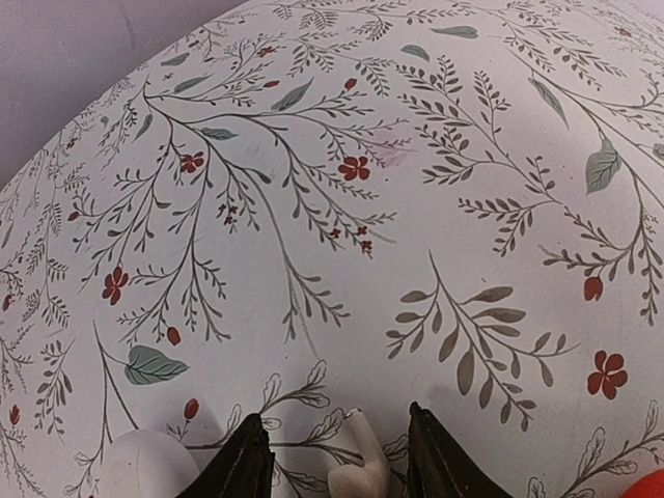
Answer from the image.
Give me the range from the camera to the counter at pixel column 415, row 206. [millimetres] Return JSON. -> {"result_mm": 134}
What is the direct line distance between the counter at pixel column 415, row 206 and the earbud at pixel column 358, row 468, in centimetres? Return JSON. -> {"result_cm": 9.5}
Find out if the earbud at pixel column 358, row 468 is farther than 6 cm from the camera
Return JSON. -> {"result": true}
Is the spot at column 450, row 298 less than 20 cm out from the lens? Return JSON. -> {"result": true}
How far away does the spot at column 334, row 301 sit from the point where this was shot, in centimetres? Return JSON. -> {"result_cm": 12.2}
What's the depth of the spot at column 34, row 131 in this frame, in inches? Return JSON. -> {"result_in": 11.4}
